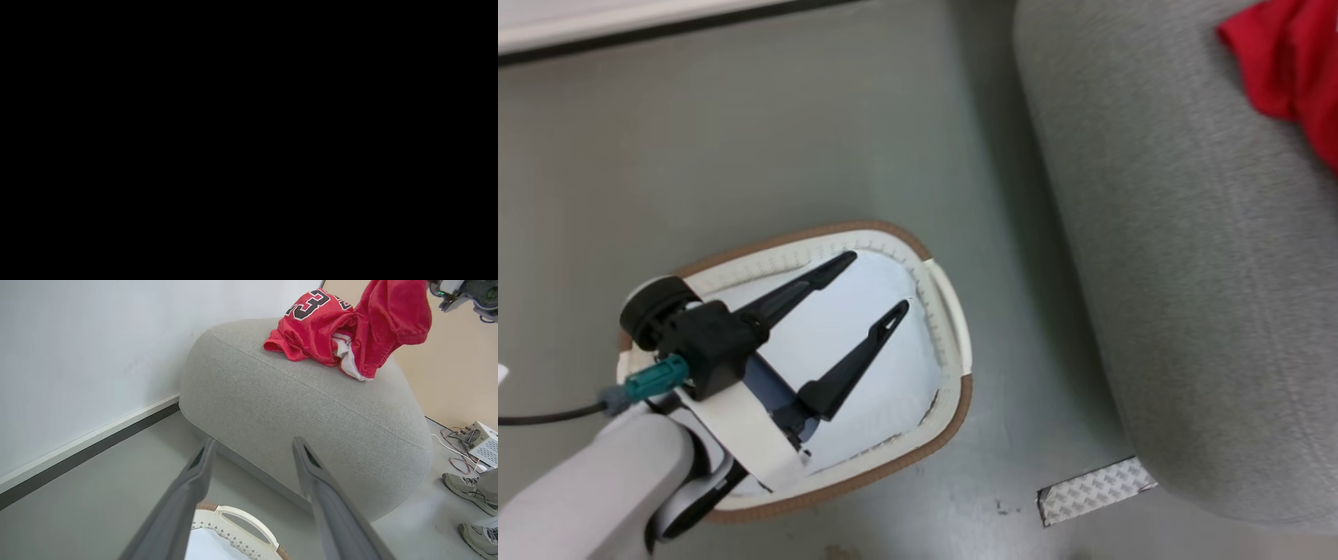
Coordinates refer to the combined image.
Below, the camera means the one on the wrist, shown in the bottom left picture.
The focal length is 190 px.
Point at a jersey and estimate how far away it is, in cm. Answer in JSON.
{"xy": [307, 323], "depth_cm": 34.9}
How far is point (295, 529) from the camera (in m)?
0.483
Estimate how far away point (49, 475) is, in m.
0.376
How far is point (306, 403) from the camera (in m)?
0.348
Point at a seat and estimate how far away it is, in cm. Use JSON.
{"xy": [312, 407], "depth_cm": 34.6}
